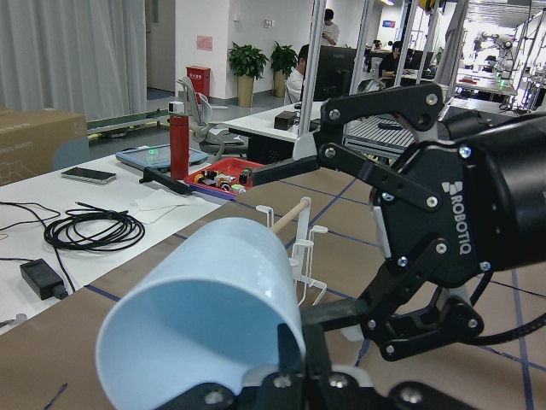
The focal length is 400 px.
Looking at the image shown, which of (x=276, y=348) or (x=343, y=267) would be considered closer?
(x=276, y=348)

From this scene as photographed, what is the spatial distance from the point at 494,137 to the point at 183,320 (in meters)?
0.177

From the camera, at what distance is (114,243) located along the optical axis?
0.975 metres

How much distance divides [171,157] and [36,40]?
284.6cm

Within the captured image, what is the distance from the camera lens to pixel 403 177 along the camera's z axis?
198mm

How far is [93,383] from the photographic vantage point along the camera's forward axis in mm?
523

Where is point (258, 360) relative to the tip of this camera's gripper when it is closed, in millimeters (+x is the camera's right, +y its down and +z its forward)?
(-20, 15, 27)

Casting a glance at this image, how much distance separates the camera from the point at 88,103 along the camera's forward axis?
12.829ft

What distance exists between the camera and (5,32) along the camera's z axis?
3.105m

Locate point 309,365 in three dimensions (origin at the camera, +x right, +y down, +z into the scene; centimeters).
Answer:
(1.1, 5.2, 13.0)

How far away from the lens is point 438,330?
0.218 m

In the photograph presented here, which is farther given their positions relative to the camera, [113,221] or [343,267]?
[113,221]

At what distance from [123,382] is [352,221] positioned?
37.43 inches

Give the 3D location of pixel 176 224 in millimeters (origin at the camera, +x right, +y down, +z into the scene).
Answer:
(-275, 49, 1101)

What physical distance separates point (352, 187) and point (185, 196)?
54.3 centimetres

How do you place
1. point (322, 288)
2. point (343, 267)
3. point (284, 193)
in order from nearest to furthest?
point (322, 288) < point (343, 267) < point (284, 193)

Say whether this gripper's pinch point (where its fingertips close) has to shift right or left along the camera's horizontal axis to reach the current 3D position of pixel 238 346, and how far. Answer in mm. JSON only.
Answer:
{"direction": "left", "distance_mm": 30}

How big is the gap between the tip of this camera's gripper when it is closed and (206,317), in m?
0.060

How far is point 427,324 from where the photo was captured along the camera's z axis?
0.744 ft

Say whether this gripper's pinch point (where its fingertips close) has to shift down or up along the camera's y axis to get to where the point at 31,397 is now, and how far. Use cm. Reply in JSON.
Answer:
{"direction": "down", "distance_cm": 18.2}

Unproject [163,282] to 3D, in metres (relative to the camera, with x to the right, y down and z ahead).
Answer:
(-0.039, 0.026, 0.137)

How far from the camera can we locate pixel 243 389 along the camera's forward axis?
0.386 feet

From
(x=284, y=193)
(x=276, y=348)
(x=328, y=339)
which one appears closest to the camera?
(x=276, y=348)

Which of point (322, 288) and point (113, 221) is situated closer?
point (322, 288)

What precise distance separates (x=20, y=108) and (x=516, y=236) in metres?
4.003

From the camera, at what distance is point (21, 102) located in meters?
3.352

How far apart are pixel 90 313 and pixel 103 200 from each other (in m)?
0.616
